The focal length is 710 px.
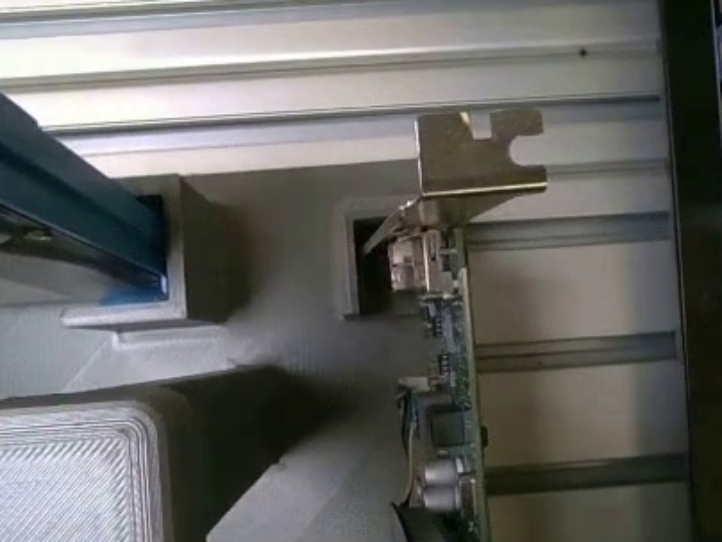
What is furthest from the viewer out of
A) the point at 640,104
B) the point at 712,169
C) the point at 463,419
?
the point at 640,104

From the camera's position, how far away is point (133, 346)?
0.725 ft

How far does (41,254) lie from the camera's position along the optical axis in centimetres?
14.3

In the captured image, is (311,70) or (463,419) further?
(311,70)

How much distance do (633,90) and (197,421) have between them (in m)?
0.192

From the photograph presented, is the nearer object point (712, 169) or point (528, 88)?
point (712, 169)

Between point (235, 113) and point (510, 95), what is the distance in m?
0.091

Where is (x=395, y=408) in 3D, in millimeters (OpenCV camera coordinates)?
(11, 43, 216)

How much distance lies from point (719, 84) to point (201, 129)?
0.164 meters

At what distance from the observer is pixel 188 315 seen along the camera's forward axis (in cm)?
18.5

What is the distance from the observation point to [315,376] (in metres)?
0.218

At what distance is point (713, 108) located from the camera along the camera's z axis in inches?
8.35

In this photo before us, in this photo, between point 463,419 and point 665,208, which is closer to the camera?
point 463,419

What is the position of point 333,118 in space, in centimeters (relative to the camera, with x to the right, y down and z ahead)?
(-0.9, -5.0, 23.5)

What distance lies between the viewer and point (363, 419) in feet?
0.709

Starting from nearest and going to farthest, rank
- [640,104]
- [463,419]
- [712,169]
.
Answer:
[463,419]
[712,169]
[640,104]

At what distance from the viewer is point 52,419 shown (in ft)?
0.264

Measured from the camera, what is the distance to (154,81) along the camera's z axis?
0.240 metres

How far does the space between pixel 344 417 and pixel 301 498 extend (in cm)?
2.8

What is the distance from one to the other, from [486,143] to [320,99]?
0.461 feet

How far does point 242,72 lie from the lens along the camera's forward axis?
23.8 centimetres

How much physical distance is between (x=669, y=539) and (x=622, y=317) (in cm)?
7.2

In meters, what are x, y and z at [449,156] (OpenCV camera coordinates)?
(0.013, -0.017, 0.104)
